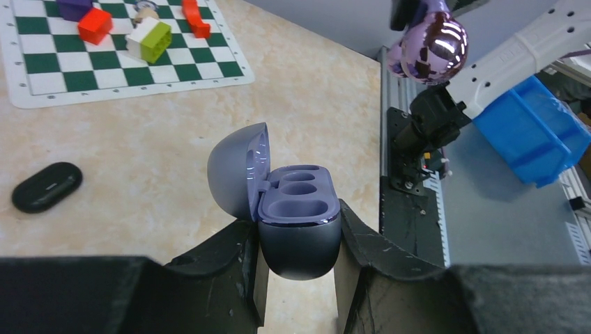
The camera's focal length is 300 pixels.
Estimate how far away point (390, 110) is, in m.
0.626
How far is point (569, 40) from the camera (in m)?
0.365
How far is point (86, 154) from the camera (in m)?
0.373
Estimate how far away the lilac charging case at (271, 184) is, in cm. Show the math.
True size ≈ 5.7 cm
Edge pixels: (230, 134), (334, 262)
Size in the image = √((334 − 230)² + (262 − 134)²) = 165 px
Distance from the camera = focal length × true size ÷ size in the image = 300 × 5.7 ÷ 165 = 10.4 cm
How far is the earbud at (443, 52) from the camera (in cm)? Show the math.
True size ≈ 1.7 cm
Edge pixels: (408, 30), (463, 65)
Size in the image = √((463 − 408)² + (65 − 30)²) = 65 px
Distance from the camera = focal length × true size ÷ size in the image = 300 × 1.7 ÷ 65 = 7.8 cm
